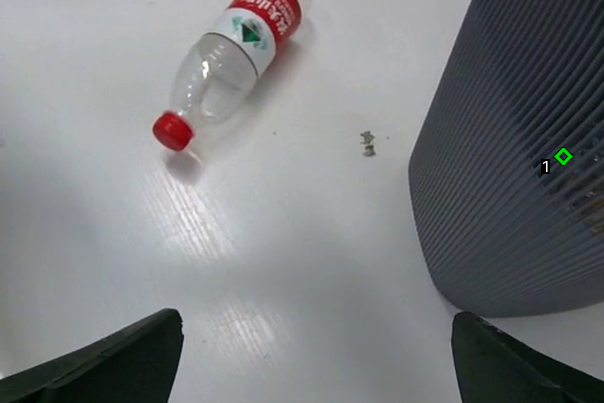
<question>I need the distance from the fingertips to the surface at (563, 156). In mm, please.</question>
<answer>It's 152 millimetres.</answer>
